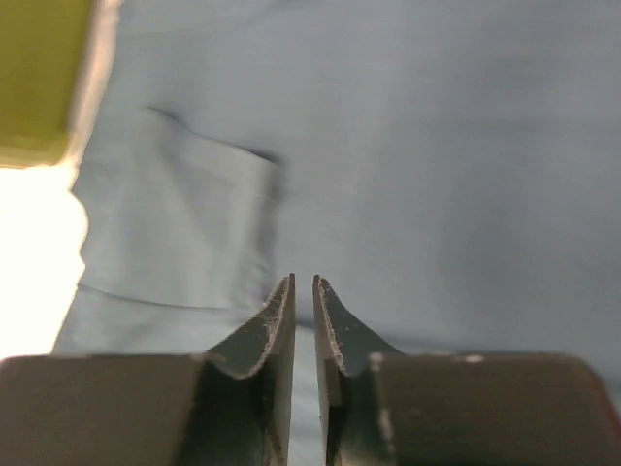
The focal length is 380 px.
How far does point (408,342) lie from the point of view of this shot, in cm? Round it. Leave out the unit.

23

Say whether point (273,410) sits closer to the lens than point (215,380) does. (yes/no)

No.

Point (470,251) — depth, in cm? Round it. Leave out the unit.

22

Check whether the distance from the camera to point (293,259) exceeds 60 cm. (yes/no)

No.

how far is point (372,104) from point (473,279) in real life
Measure in cm. Round it. Leave out the unit.

13

Is the distance from the camera to point (473,279) greater than the distance to point (372,104)? (yes/no)

No.

how far is it point (293,259) to point (408,342)
Measure in cm. Round it. Leave out the unit.

10

